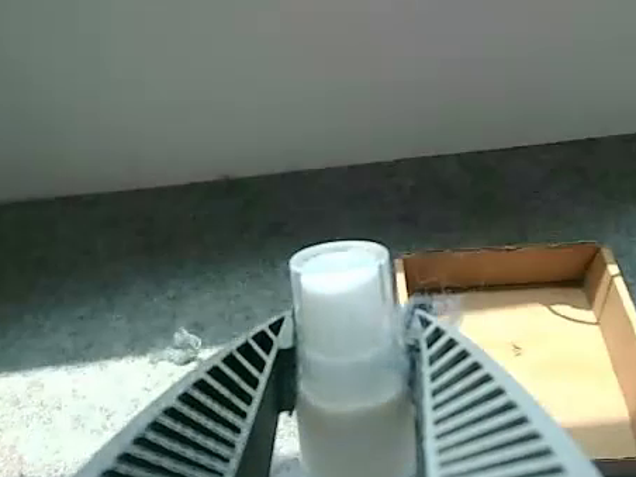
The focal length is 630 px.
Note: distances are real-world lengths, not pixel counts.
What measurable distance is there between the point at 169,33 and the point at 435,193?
256 mm

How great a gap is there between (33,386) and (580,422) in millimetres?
378

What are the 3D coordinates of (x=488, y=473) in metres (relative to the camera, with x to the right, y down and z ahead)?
(0.023, 0.032, 0.087)

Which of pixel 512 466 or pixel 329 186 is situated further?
pixel 329 186

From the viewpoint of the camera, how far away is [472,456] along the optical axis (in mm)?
90

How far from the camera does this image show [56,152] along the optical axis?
52.5 centimetres

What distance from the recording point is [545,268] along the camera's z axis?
46.8cm

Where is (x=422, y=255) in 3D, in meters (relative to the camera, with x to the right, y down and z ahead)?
(0.076, 0.012, 0.458)

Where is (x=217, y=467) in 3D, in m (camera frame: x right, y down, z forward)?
(-0.014, 0.033, 0.092)

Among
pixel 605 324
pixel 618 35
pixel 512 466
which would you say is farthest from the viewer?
pixel 618 35

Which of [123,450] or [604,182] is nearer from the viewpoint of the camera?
[123,450]

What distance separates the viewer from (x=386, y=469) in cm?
12.9

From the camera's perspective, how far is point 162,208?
56.1 cm

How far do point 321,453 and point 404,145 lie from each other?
0.459 meters

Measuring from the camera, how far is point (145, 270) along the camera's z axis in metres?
0.519

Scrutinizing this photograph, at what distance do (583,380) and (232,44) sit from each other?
344 mm

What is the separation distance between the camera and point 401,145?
56.2 centimetres

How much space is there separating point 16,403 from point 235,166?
0.823 feet

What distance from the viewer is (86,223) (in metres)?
0.555

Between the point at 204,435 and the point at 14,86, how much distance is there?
17.78 inches

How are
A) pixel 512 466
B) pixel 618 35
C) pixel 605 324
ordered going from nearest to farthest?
pixel 512 466 < pixel 605 324 < pixel 618 35

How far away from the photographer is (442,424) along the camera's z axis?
3.81 inches

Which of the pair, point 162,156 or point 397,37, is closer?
point 397,37
